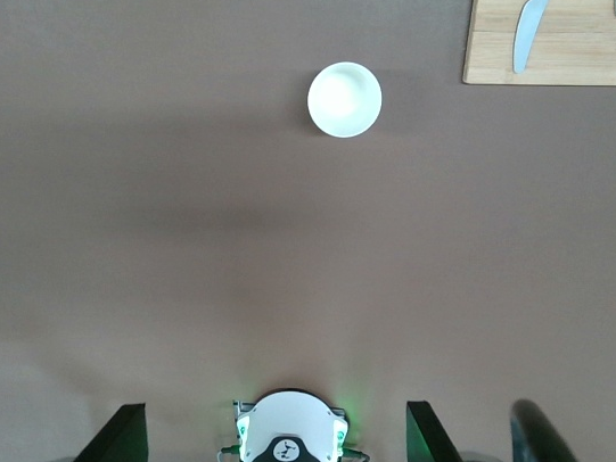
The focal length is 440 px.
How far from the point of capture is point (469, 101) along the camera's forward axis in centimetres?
53.6

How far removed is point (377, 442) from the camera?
750mm

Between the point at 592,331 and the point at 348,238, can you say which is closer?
the point at 348,238

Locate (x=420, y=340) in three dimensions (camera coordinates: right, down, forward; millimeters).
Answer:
(172, 168, 666)

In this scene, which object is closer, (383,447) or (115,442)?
(115,442)

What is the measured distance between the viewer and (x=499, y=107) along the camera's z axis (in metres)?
0.536

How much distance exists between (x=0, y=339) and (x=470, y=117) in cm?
78.0

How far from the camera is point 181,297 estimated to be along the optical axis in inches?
25.74

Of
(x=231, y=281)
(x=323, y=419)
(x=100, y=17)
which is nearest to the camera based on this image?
(x=100, y=17)

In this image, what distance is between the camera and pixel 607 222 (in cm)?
58.4

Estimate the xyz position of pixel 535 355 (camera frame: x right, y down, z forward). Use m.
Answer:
(0.351, 0.192, 0.669)

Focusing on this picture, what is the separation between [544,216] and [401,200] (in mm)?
193

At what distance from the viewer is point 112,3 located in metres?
0.510

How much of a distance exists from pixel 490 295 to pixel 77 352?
648 mm

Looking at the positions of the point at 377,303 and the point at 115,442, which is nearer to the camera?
the point at 115,442

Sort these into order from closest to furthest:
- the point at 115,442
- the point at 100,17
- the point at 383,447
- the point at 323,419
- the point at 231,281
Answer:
the point at 115,442, the point at 100,17, the point at 231,281, the point at 323,419, the point at 383,447

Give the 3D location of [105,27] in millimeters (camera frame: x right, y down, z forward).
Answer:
(-237, -238, 520)

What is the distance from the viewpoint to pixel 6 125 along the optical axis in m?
0.567

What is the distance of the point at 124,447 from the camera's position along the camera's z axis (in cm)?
12.8

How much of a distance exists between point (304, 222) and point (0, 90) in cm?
41.7

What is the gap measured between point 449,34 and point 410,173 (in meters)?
0.165

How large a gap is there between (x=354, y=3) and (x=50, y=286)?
0.577 meters

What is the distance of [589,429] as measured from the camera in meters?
0.721
